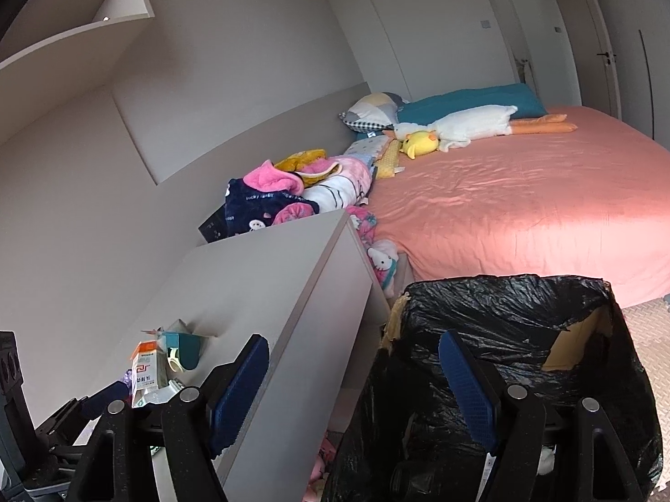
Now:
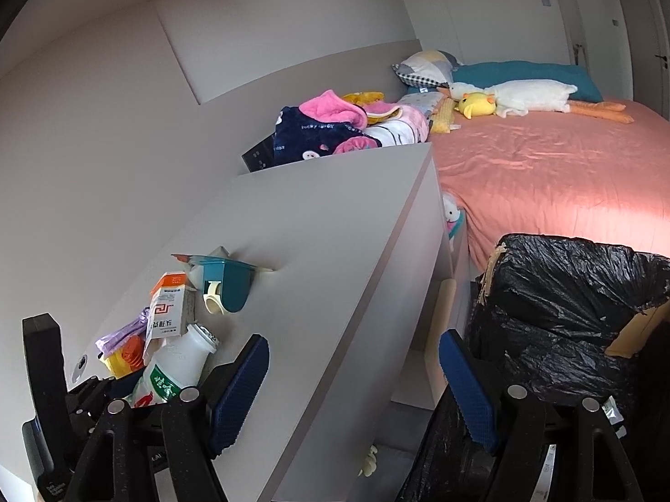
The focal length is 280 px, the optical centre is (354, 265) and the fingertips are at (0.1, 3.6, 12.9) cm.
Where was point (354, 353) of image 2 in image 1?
[274, 397]
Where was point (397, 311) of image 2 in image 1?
[320, 358]
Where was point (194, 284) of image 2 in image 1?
[162, 349]
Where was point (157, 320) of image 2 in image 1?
[139, 377]
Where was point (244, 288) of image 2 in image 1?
[196, 351]
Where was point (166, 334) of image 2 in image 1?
[147, 386]
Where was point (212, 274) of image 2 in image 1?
[172, 343]
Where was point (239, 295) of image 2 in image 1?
[193, 357]
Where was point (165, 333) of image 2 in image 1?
[146, 385]
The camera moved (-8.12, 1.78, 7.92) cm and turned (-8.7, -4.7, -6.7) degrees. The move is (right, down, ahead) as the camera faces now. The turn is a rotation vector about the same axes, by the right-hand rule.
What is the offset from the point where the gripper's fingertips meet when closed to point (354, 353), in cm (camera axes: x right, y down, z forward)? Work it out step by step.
Match in image 1: (274, 397)
Lens distortion: too large to triangulate
Estimated depth ≈ 21.8 cm
Right of the camera ≈ 0.0 cm
Down from the camera ≈ 7.1 cm
Offset = (right, down, depth) − fingertips = (0.0, 7.1, 21.8) − (0.1, 3.6, 12.9) = (-0.1, 3.5, 8.9) cm
Would the fingertips close on that exact spot? no
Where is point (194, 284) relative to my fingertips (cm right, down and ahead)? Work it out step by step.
Match in image 1: (162, 349)
Lens distortion: too large to triangulate
Estimated depth ≈ 30.1 cm
Right of the camera ≈ -19.6 cm
Down from the camera ≈ 2.3 cm
Offset = (right, down, depth) − fingertips = (-19.6, 2.3, 30.1) − (0.1, 3.6, 12.9) = (-19.7, -1.3, 17.2) cm
Would the fingertips close on that exact spot? no
